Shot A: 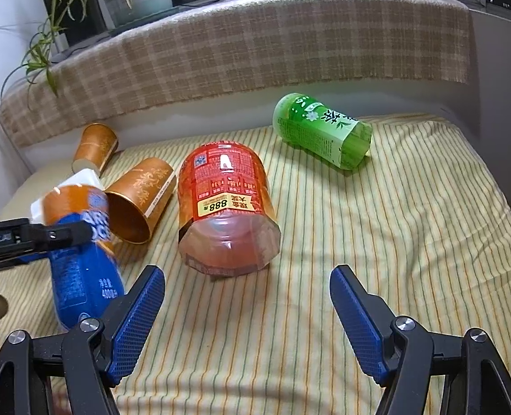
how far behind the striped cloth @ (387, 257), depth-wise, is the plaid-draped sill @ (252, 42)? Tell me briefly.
I'd say 110 mm.
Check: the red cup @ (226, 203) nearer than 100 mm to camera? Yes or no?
no
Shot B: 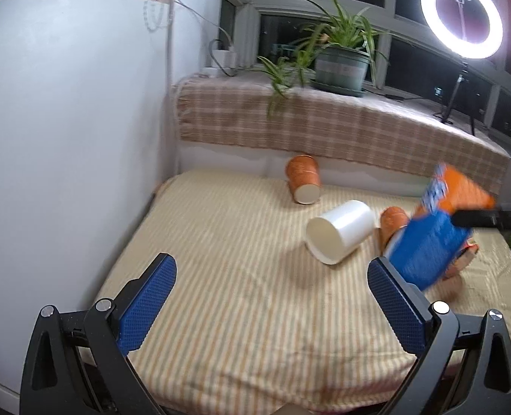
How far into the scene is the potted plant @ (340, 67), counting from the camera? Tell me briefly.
Roughly 442 mm.
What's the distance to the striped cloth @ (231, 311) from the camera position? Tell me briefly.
263 mm, roughly.
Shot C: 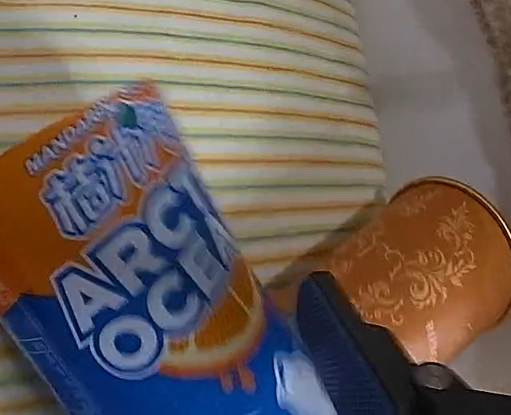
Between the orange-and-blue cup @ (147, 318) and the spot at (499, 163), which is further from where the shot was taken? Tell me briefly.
The farther one is the spot at (499, 163).
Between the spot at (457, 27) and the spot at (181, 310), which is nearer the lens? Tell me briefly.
Closer: the spot at (181, 310)
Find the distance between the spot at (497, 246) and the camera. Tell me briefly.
About 167 mm from the camera.
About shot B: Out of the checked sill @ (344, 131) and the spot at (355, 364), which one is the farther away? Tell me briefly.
The more distant is the checked sill @ (344, 131).
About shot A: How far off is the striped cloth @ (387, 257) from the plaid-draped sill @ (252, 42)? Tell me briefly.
It comes to 314 mm.
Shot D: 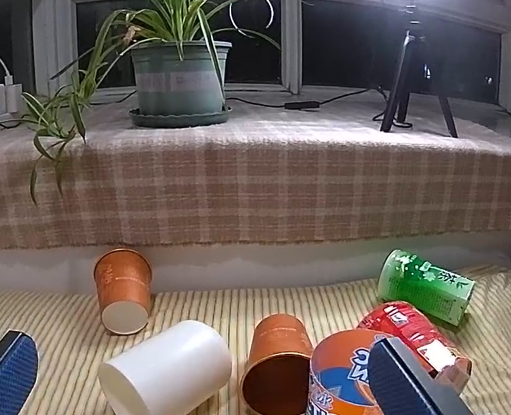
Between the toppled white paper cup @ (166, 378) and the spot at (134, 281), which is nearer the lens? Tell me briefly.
The toppled white paper cup @ (166, 378) is the nearer one.
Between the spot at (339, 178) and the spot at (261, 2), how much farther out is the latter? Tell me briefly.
Around 632 mm, I think.
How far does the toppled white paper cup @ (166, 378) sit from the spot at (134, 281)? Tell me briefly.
I'd say 166 mm.
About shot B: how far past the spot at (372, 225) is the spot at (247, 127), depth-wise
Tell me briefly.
By about 145 mm.
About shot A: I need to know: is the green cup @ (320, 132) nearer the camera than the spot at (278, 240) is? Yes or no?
no
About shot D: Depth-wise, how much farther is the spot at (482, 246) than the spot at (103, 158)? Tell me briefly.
The spot at (482, 246) is farther by 134 mm.
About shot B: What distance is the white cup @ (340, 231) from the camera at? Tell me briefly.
Approximately 289 mm.
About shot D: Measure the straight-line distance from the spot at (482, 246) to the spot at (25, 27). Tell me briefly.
approx 1225 mm
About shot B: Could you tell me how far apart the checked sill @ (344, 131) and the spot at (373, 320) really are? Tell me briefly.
Straight line: 367 mm.
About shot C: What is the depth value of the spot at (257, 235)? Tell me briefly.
That's 185 mm.
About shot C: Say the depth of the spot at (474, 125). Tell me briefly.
Maybe 207 mm.
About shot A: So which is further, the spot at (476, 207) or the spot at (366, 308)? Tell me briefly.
The spot at (476, 207) is more distant.
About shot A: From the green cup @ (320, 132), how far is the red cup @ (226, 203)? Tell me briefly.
It's about 158 mm.
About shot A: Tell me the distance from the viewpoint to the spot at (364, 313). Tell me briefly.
The spot at (364, 313) sits about 77 mm away.
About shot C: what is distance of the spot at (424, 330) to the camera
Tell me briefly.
Roughly 154 mm from the viewpoint.
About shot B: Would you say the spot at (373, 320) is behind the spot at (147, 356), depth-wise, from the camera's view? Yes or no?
yes
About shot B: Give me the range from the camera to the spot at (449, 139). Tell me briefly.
Maybe 386 mm.
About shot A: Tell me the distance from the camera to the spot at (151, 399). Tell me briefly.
Approximately 160 mm.
